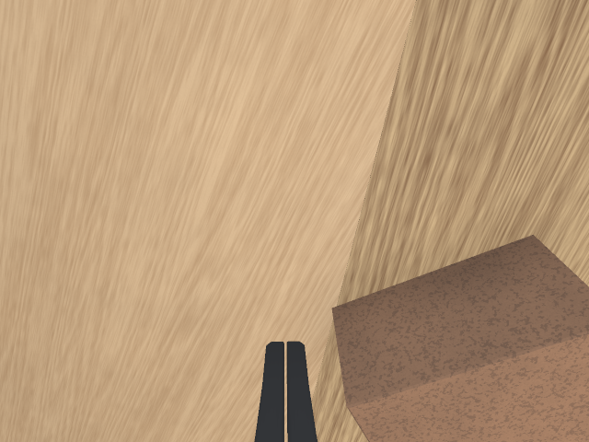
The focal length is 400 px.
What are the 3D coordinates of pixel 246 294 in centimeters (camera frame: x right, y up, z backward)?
(-2.7, -4.1, -22.1)

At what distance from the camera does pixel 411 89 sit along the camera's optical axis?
0.555ft

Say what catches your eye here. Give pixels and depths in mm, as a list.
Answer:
- box [471, 352]: 166 mm

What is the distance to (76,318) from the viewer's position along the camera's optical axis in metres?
0.227

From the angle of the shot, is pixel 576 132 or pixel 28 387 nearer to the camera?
pixel 576 132

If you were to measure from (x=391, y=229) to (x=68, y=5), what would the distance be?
17.0 cm

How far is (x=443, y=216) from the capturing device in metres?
0.199

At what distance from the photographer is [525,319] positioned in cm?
16.7

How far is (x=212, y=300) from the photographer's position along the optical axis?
0.731ft

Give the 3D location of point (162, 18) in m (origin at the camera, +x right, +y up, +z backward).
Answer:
(-0.052, 0.079, -0.155)

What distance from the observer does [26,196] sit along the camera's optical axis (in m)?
0.190

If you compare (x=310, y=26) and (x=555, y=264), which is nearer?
(x=310, y=26)

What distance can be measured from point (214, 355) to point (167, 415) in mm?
68

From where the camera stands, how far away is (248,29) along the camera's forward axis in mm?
157

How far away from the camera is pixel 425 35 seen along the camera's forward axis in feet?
0.522

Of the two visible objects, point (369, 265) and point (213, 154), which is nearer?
point (213, 154)

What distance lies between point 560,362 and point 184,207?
0.176 meters

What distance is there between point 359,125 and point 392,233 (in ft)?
0.196
